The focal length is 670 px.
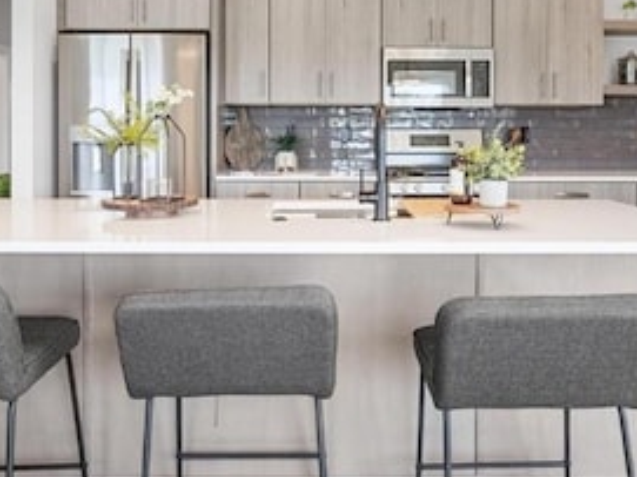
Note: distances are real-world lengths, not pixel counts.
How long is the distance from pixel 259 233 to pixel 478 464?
95 cm

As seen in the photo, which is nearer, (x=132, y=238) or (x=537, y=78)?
(x=132, y=238)

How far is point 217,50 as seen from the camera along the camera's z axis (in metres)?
4.07

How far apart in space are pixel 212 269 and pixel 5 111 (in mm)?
6464

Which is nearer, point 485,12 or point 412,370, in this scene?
point 412,370

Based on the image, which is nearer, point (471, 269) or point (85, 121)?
point (471, 269)

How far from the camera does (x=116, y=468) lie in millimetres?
2189

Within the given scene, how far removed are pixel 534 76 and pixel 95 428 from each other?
3370 millimetres

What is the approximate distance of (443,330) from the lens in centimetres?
151

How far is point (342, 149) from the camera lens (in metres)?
4.60

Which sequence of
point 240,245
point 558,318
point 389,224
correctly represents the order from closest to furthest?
point 558,318
point 240,245
point 389,224

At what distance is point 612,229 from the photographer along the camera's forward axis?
6.21 ft

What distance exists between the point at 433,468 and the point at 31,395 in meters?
1.20

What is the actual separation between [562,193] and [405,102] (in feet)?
3.70

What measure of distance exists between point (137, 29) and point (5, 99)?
422cm

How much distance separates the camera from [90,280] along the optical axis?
2.07m

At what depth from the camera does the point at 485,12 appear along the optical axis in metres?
4.19

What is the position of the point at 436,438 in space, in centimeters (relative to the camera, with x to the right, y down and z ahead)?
(36, 59, 217)

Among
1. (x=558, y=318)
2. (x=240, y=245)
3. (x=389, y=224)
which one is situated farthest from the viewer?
(x=389, y=224)

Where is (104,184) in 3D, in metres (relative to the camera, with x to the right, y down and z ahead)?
(-1.24, -0.33, 3.92)

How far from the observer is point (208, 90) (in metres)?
4.01

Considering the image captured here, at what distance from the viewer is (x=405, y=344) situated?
209 centimetres

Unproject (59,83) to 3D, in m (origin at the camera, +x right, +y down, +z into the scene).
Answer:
(-1.52, -0.92, 3.87)
